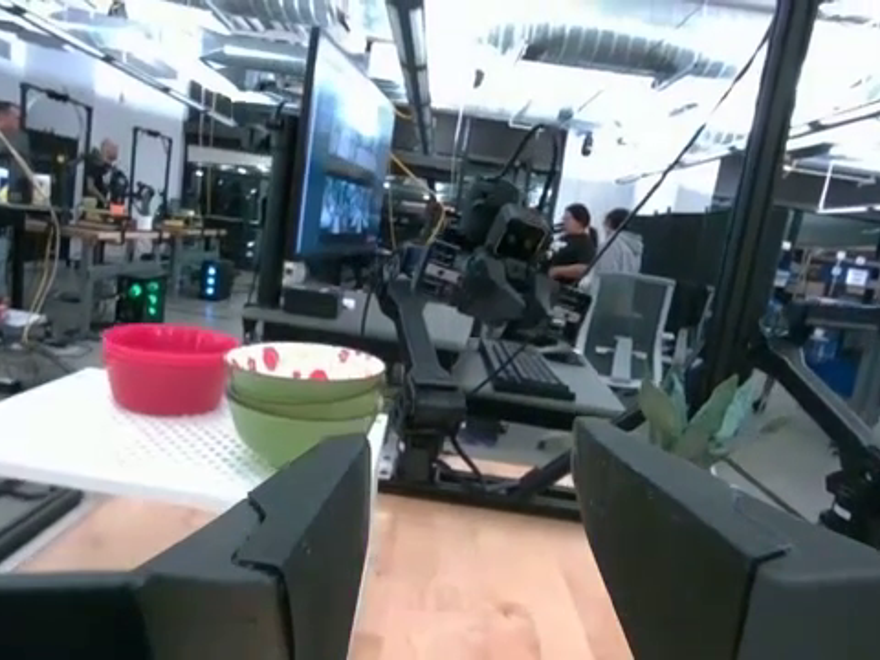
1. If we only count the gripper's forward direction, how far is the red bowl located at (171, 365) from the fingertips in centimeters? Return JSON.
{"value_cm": 36.3}
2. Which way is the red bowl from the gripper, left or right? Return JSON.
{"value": "left"}
